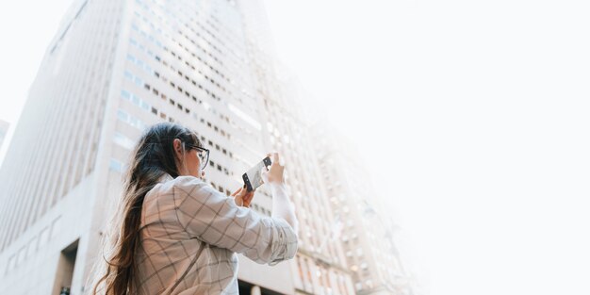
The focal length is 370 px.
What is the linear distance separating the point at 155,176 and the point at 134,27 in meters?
42.4

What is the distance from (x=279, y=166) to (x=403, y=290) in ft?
200

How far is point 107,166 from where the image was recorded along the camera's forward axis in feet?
83.0

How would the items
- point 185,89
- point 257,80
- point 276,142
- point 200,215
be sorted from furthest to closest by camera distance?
point 257,80 → point 276,142 → point 185,89 → point 200,215

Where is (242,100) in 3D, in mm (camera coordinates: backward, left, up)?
(-49188, 6938, 6251)

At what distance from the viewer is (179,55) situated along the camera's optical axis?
42969 mm

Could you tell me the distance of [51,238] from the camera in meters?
25.8

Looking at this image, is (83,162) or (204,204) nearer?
(204,204)

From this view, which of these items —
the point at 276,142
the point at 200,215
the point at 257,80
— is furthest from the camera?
the point at 257,80

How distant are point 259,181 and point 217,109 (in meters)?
40.2

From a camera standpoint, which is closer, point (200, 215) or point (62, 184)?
point (200, 215)

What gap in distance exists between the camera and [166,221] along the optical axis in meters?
1.81

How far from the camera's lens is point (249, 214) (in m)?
1.88

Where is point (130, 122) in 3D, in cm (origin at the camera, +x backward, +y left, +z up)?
(-2972, 1318, 204)

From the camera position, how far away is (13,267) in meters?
28.2

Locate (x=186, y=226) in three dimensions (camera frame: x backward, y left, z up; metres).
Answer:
(-1.80, 0.53, -0.38)

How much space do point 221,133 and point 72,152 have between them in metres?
13.7

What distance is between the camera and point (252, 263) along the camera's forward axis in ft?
95.6

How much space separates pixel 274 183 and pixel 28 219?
3704cm

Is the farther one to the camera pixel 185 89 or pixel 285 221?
pixel 185 89

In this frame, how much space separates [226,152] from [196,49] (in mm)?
17470

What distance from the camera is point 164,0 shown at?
49.4m

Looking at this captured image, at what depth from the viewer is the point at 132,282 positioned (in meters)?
1.86
